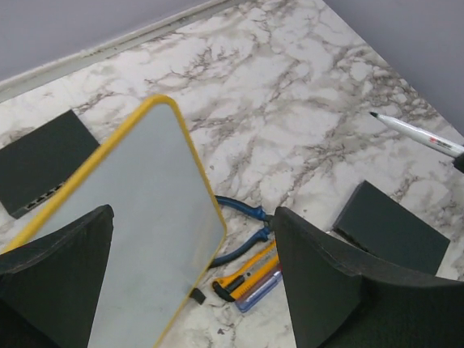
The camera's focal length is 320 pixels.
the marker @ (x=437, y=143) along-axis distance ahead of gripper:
3.3 in
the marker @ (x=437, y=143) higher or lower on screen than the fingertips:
higher
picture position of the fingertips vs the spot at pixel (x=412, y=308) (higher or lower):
higher
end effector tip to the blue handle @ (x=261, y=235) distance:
13.3 in
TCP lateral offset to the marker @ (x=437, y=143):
right 6.9 in
